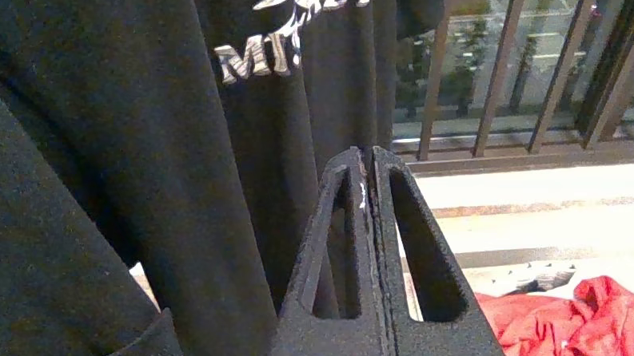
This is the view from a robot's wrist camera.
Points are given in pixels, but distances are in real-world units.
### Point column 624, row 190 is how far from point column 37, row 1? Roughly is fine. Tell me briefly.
Straight line: 123 cm.

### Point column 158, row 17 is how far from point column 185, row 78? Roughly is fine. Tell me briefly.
Straight line: 3 cm.

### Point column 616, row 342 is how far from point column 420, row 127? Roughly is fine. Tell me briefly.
Straight line: 55 cm.

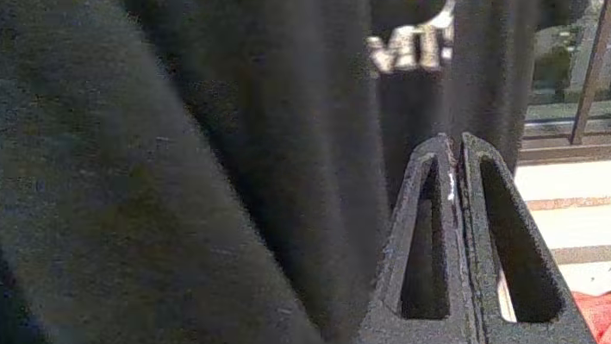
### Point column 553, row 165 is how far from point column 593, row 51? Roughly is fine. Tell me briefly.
Straight line: 27 cm.

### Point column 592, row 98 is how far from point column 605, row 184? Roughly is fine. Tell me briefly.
Straight line: 18 cm.

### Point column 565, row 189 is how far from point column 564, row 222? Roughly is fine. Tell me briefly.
Straight line: 11 cm.

